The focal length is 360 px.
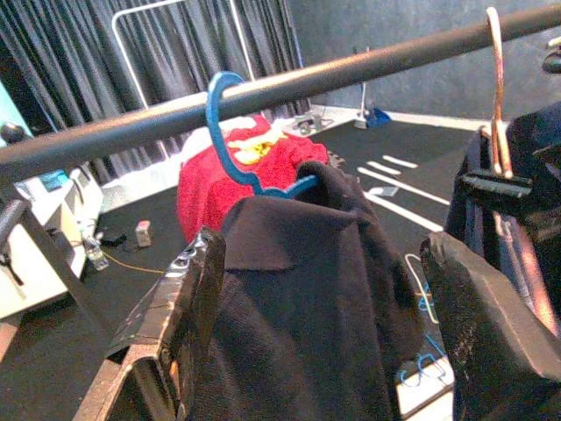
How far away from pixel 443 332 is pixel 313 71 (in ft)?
0.540

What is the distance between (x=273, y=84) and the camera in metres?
0.198

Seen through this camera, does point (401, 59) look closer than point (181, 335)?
No

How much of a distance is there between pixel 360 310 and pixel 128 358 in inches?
8.42

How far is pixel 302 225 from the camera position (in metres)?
0.199

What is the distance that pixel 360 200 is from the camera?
0.262 m

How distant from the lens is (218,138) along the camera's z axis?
0.205 m

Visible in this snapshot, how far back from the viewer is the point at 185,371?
2.87 inches

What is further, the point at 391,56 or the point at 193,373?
the point at 391,56

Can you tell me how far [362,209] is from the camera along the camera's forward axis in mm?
262

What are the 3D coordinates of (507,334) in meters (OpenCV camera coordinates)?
(0.042, 0.023, 0.065)

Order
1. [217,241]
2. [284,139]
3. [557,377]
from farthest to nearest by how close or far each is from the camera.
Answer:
1. [284,139]
2. [217,241]
3. [557,377]

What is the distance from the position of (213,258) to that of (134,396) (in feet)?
0.130

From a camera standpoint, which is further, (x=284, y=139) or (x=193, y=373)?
(x=284, y=139)

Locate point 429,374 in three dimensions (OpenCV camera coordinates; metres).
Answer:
(0.364, 0.400, 0.861)

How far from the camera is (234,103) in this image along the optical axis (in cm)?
19.3

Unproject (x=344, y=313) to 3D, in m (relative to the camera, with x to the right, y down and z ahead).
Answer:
(0.044, 0.071, 0.246)

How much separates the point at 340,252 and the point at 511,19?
198mm

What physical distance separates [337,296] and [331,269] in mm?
20

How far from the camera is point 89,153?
176mm

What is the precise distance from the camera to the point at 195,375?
0.080 m

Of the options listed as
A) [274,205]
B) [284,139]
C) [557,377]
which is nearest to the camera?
[557,377]

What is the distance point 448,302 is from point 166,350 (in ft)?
0.216
